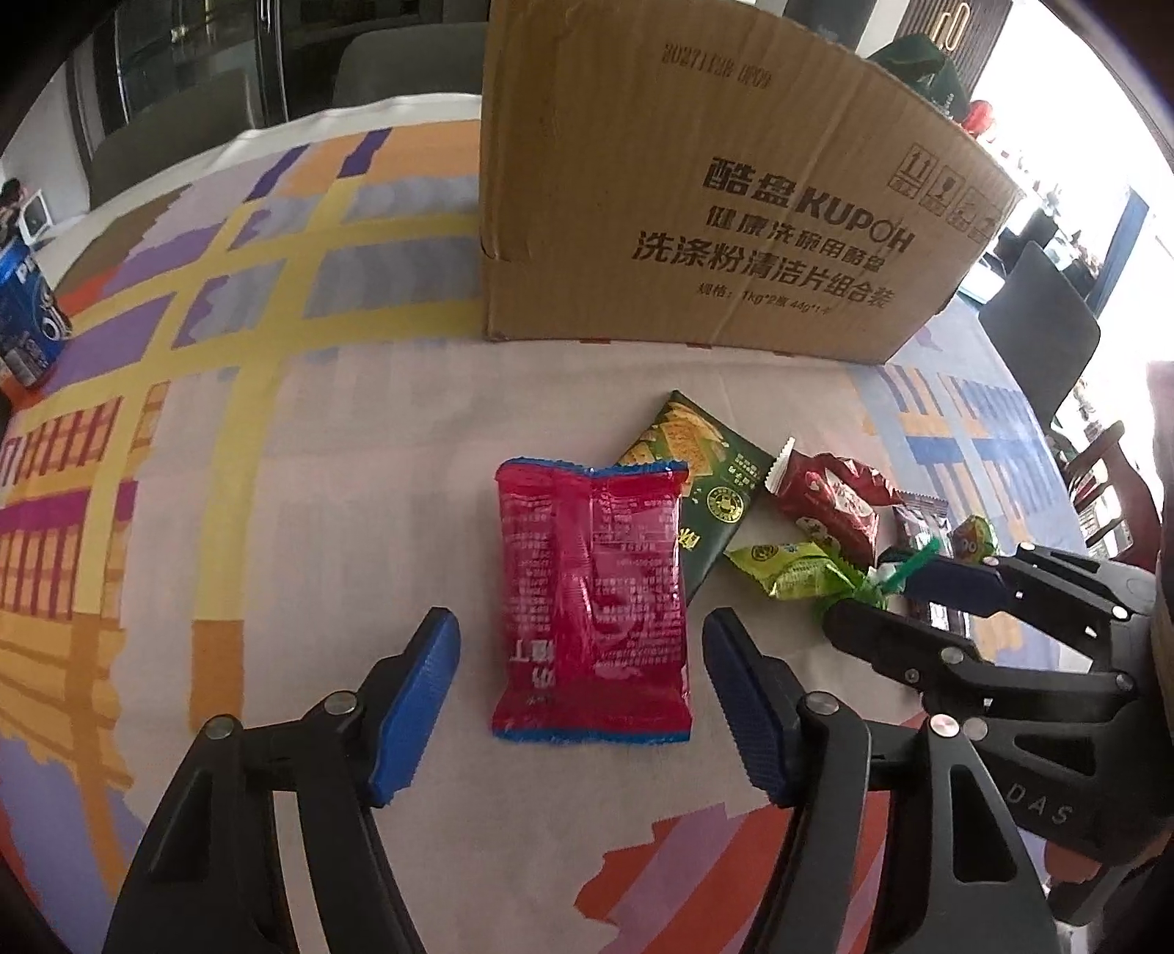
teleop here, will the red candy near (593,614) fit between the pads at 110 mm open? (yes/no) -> yes
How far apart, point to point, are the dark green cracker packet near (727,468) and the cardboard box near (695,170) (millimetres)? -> My estimate is 102 mm.
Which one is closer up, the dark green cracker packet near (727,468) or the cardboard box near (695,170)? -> The nearer one is the cardboard box.
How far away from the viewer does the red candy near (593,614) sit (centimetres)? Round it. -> Around 11 cm.
